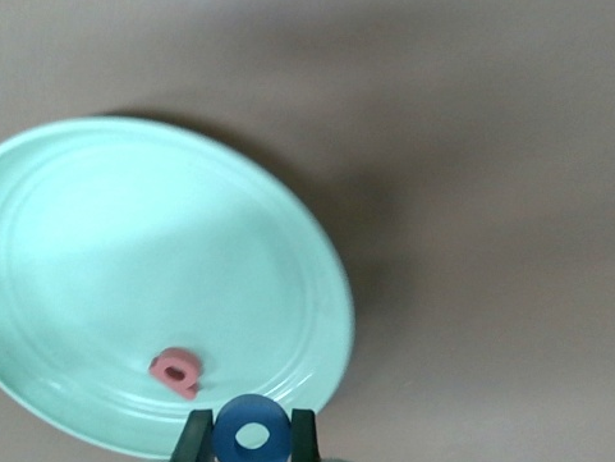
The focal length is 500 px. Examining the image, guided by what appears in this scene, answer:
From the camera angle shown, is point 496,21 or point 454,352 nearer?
point 496,21

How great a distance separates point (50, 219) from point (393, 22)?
0.577 ft

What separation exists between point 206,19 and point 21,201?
0.393ft

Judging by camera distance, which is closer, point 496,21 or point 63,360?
point 496,21

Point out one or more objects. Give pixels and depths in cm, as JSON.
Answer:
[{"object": "pale green plate", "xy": [99, 232], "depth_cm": 23.3}]

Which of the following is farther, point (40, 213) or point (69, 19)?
point (40, 213)

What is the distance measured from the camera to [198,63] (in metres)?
0.199

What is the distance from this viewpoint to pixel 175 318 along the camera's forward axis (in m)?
0.255

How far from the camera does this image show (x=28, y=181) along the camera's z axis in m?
0.216

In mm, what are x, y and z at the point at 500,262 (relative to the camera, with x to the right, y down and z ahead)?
(91, 15, 237)

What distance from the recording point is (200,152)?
7.86 inches

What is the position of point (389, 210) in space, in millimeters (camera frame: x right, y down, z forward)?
(37, -9, 227)

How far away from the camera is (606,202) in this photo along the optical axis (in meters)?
0.222

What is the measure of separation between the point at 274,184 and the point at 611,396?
0.223 m

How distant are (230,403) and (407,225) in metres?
0.120

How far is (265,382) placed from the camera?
0.266 meters

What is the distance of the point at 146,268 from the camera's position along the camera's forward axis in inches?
9.51

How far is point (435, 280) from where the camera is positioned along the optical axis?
9.56 inches
